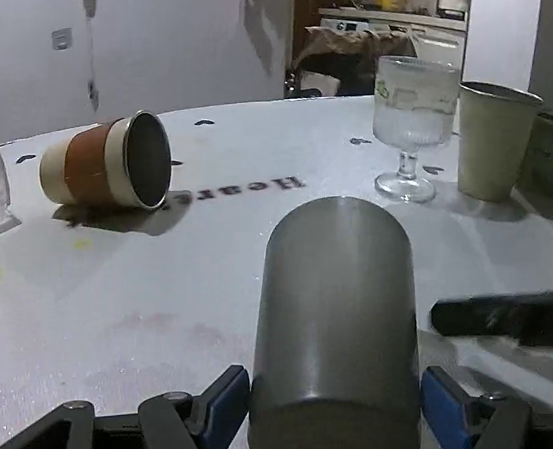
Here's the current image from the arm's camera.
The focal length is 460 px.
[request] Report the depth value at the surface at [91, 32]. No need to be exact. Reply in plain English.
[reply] From the lens, the surface at [91, 32] is about 43 in away.
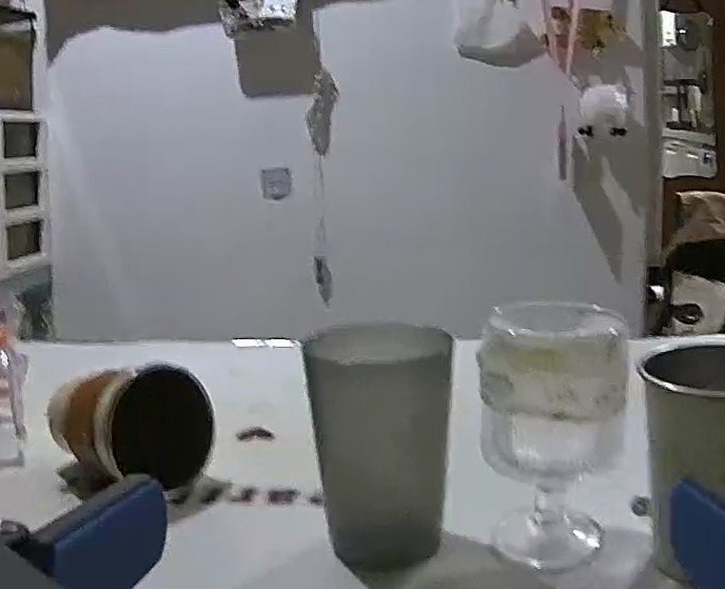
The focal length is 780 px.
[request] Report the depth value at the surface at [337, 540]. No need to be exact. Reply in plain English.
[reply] From the lens, the surface at [337, 540] is about 15 in away.
